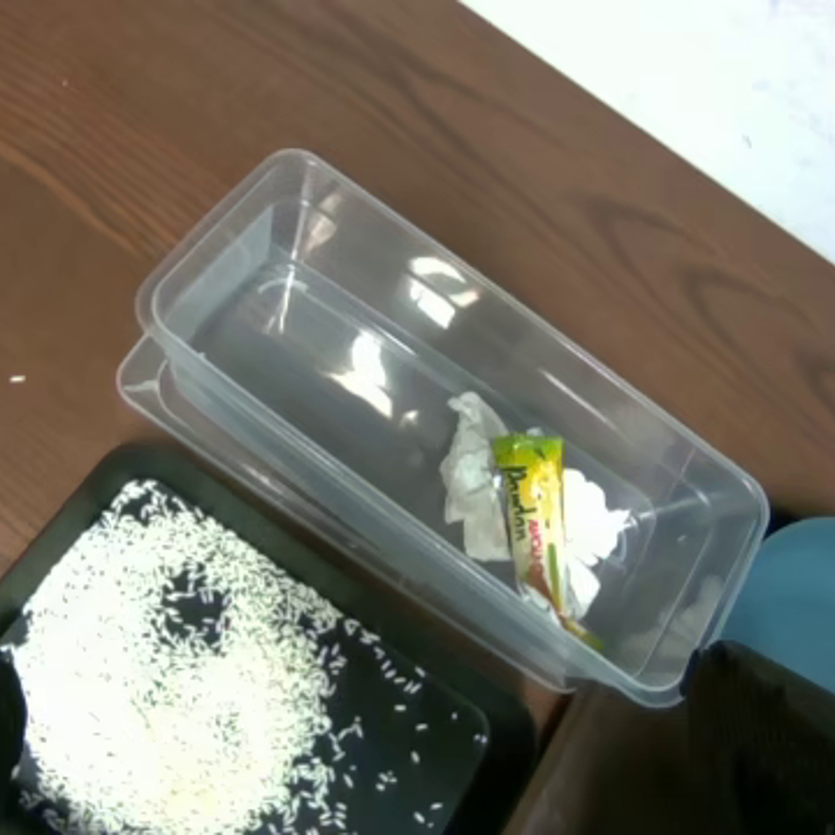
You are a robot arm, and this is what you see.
Tell me how to nudge the arm so it's aiming right at the black tray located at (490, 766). Round it.
Answer: You'd go 8 centimeters to the right and 28 centimeters down.
How far in the gripper's pointing direction does the black tray lie beyond the fingertips? Round it.
Answer: 21 centimeters or so.
